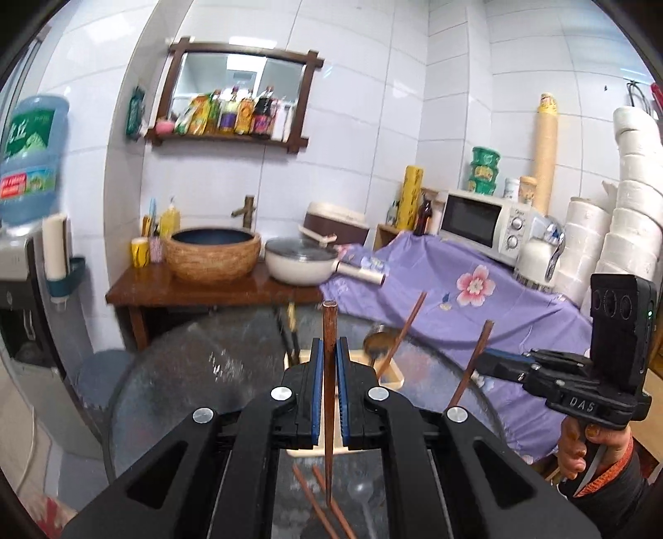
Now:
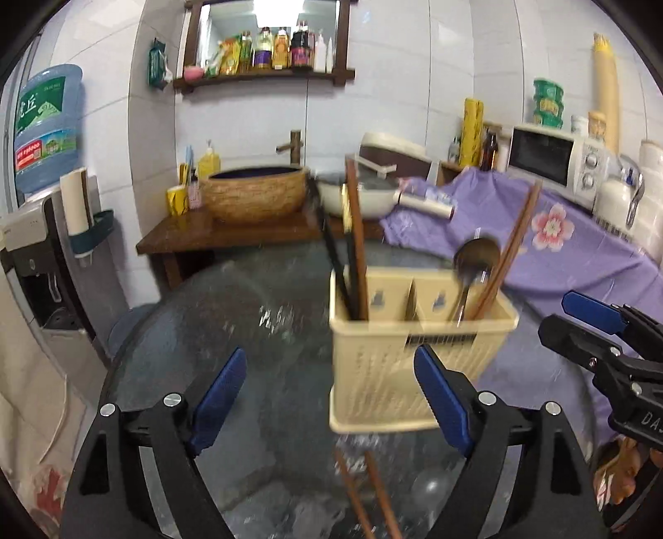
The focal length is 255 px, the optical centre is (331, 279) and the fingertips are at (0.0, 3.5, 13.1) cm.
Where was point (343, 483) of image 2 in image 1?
[304, 496]
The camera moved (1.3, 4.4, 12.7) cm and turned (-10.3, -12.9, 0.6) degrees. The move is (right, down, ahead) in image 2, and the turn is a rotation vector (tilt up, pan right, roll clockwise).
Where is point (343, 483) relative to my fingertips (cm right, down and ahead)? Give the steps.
Match in image 1: (304, 496)
Lens distortion: too large to triangulate
Depth ≈ 18.4 cm
Right of the camera ≈ 1.2 cm
Down from the camera ≈ 19.5 cm
From the fingertips = (right, down, depth) − fingertips = (1.2, 19.5, 18.4) − (0.0, 3.5, 13.1) = (1.2, 16.0, 5.3) cm
Between the fingers? no
